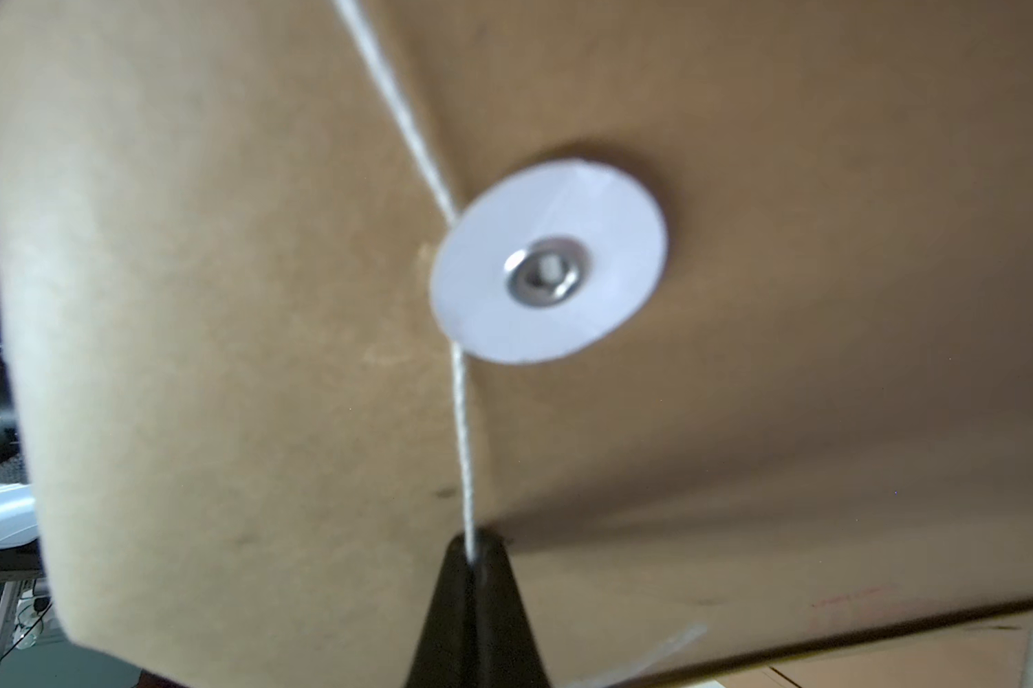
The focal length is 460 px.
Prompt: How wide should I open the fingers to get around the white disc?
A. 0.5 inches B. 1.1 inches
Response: B

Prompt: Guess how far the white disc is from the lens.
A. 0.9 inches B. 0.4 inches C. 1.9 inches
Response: C

